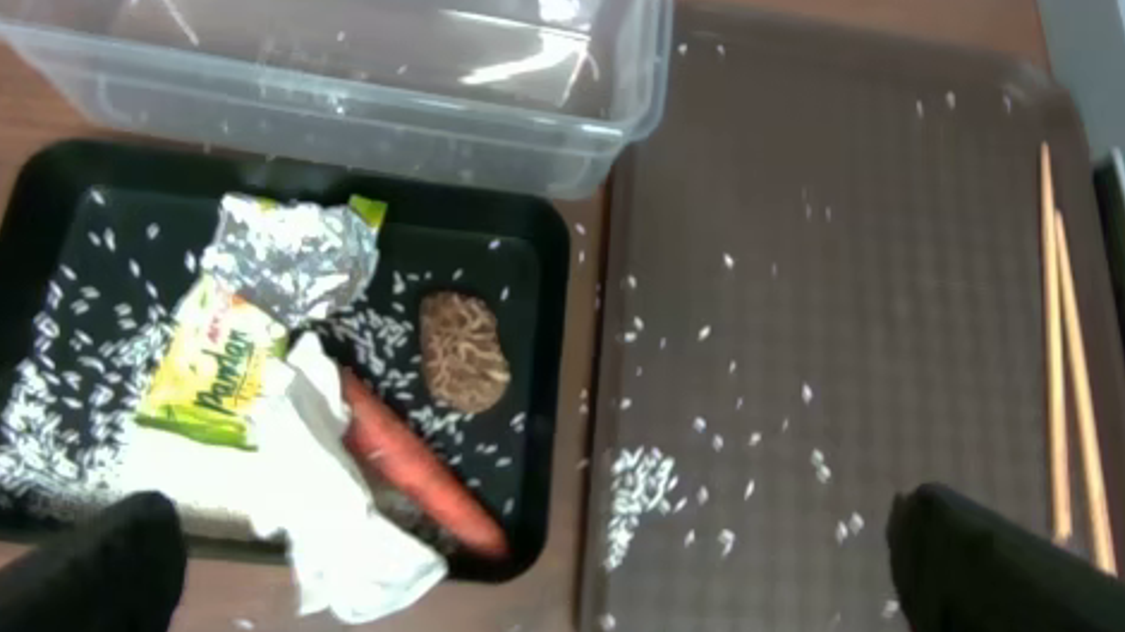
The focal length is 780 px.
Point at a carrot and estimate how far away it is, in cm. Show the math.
Pixel: (381, 441)
Edges: (353, 413), (498, 558)
Apparent span = √((498 - 353)² + (558 - 413)²) = 205 px
True span ≈ 9.6 cm
Distance from the camera = focal length × true span / apparent span = 780 × 9.6 / 205 = 36.5 cm
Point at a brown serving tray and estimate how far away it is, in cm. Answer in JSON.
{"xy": [860, 192], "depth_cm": 46.8}
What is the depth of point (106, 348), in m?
0.385
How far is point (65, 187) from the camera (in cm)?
39.7
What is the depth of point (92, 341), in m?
0.385
